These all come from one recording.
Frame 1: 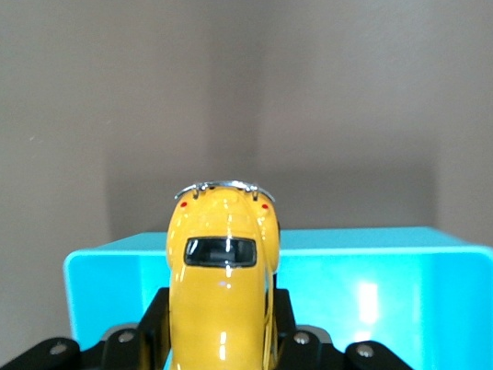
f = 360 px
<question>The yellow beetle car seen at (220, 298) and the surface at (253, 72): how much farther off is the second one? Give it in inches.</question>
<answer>Approximately 8.2 inches</answer>
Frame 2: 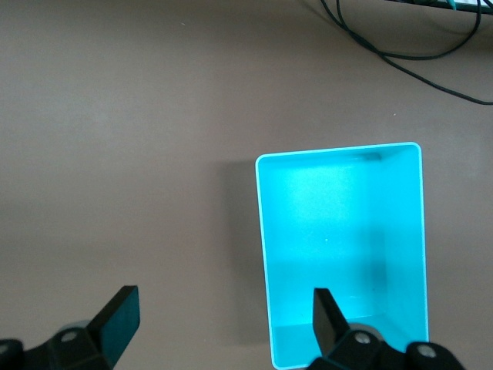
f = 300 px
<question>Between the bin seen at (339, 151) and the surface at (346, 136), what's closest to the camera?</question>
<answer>The bin seen at (339, 151)</answer>
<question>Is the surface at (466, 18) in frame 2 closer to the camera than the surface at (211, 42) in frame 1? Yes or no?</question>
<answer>No</answer>
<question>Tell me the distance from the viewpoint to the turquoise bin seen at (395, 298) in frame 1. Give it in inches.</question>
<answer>Approximately 13.2 inches</answer>
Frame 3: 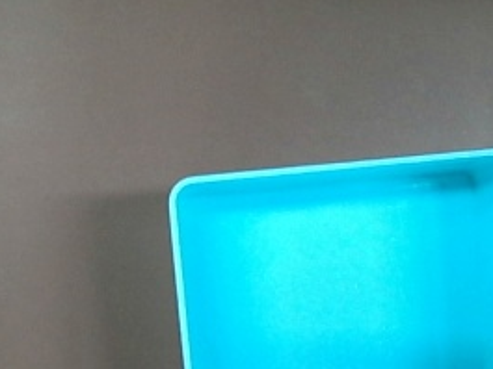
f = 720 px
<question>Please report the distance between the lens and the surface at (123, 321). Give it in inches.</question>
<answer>Approximately 19.8 inches</answer>
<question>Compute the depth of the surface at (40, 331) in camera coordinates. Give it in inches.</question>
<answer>Approximately 19.3 inches</answer>
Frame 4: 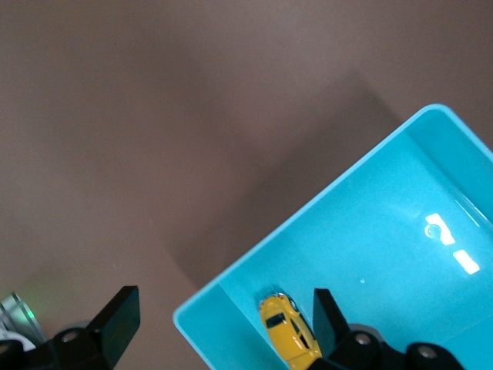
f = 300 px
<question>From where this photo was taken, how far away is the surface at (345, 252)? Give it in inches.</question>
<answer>Approximately 13.6 inches</answer>
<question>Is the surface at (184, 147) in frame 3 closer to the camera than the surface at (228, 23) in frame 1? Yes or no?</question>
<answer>No</answer>
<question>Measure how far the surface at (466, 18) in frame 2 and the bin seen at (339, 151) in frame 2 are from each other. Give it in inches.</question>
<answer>Approximately 14.1 inches</answer>
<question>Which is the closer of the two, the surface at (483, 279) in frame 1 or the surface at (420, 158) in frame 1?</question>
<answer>The surface at (483, 279) in frame 1</answer>
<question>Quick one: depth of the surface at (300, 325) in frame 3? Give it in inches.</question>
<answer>Approximately 20.5 inches</answer>
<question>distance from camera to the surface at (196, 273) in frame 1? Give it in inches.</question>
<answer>Approximately 5.3 inches</answer>
